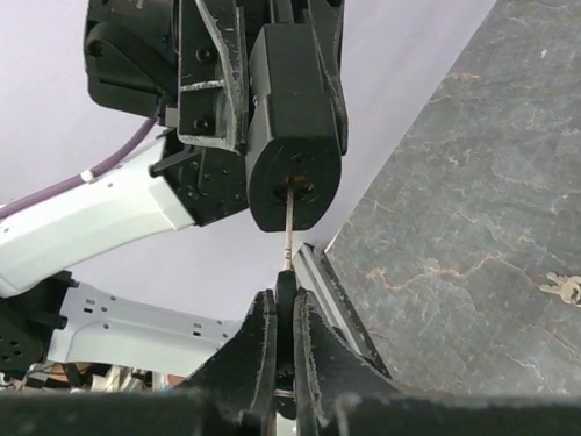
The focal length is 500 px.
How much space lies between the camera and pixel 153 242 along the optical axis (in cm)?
78.7

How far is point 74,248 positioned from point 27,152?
376mm

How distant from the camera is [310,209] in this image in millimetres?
169

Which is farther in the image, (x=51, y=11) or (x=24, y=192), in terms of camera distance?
(x=24, y=192)

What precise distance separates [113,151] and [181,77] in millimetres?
528

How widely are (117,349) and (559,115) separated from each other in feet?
1.59

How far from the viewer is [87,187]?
0.37m

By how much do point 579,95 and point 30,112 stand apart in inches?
25.52

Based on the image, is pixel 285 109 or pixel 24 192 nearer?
pixel 285 109

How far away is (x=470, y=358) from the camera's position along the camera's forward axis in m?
0.47

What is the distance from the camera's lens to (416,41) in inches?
29.46

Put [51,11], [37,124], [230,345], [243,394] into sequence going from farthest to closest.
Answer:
[37,124], [51,11], [230,345], [243,394]

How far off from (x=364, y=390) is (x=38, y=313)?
0.42 meters

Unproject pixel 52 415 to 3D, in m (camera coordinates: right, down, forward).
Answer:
(-0.016, 0.013, 0.033)

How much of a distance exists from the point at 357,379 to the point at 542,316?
407 millimetres

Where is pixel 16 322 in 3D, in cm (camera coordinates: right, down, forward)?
(-22.7, 8.7, 41.1)

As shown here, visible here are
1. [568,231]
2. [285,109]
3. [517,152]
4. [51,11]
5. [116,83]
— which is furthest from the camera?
[51,11]

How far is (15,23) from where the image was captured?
0.62m

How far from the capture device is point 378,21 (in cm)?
72.4

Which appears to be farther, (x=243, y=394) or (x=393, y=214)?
(x=393, y=214)

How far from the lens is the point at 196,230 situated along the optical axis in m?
0.80

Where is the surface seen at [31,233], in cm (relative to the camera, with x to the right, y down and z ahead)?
(-19.4, 1.2, 37.5)

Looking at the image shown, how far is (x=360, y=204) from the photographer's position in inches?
29.64
